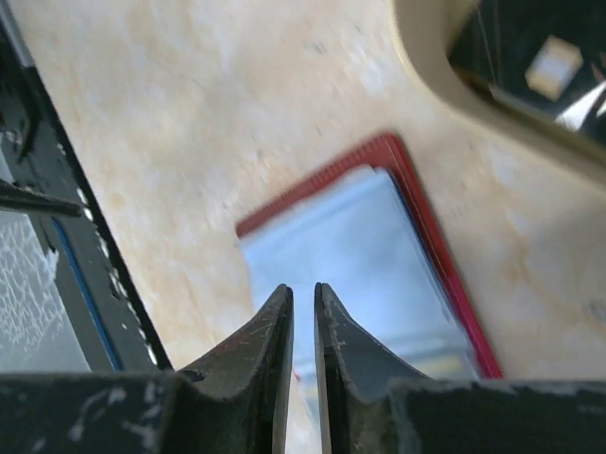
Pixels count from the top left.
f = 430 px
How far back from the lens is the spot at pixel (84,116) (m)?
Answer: Around 0.326 metres
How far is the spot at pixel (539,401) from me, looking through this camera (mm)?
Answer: Around 32 millimetres
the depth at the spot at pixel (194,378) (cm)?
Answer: Around 6.9 centimetres
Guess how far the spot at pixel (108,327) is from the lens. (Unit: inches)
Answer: Around 14.4 inches
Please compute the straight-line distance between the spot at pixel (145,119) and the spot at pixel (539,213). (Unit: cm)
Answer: Around 23.1 centimetres
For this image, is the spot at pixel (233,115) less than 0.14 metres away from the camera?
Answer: No
